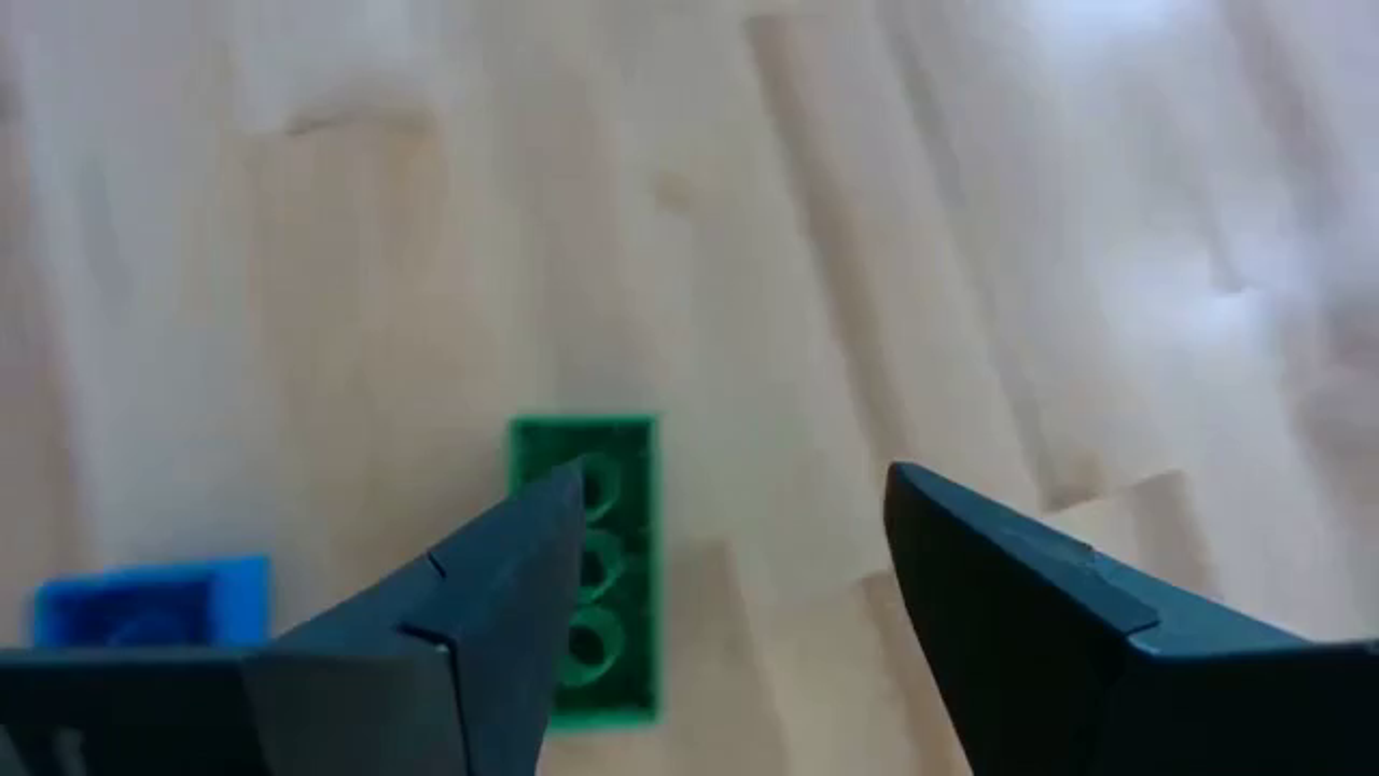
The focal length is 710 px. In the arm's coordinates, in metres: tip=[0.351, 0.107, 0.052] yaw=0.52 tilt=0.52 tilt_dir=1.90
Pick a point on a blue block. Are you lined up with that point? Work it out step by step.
Blue block: pixel (188, 604)
Going straight down, the gripper lands at: (701, 499)
Offset right in the picture: about -0.104 m
Offset up in the picture: about -0.020 m
Picture right, in the arm's axes = (cos(yaw), sin(yaw)) = (cos(0.52), sin(0.52)) = (0.868, 0.497)
Picture up, in the arm's axes = (-sin(yaw), cos(yaw)) = (-0.497, 0.868)
Move = offset right * picture right + offset up * picture up = -0.104 * (0.868, 0.497) + (-0.020) * (-0.497, 0.868) = (-0.080, -0.069) m
New position = tip + move = (0.351, 0.107) + (-0.080, -0.069) = (0.271, 0.038) m
Length of the move = sqrt((-0.080)^2 + (-0.069)^2) = 0.106 m
Lined up (within 0.02 m)? 0.106 >= 0.02, so no
